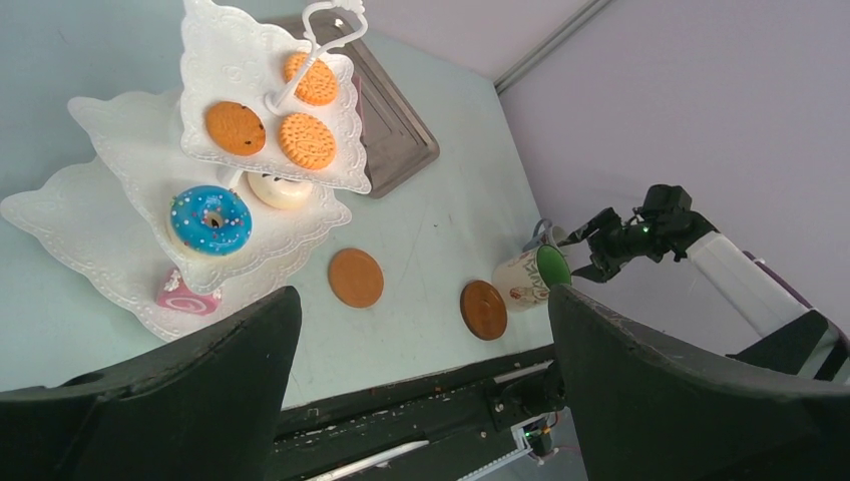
**Question:** How far the fingers are from the blue doughnut? (in cm) Number only.
**Answer:** 30.1

**Question:** gap between jaw tips and the orange round biscuit at (235,125)? (in cm) Number only.
**Answer:** 23.1

